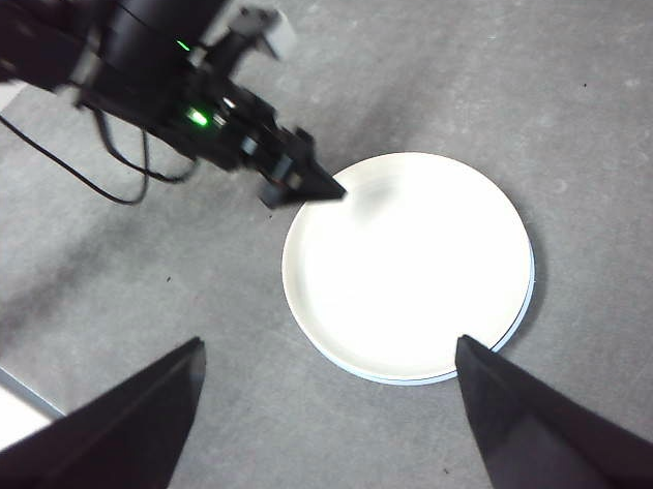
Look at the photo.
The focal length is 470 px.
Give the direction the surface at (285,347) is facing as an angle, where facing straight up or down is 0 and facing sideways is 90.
about 0 deg
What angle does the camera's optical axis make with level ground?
about 56 deg
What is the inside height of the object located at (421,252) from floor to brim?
about 2.2 cm
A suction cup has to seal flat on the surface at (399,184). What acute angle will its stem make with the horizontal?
about 65 deg
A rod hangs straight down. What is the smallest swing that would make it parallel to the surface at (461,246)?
about 84 deg
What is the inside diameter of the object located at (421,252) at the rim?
about 19.7 cm
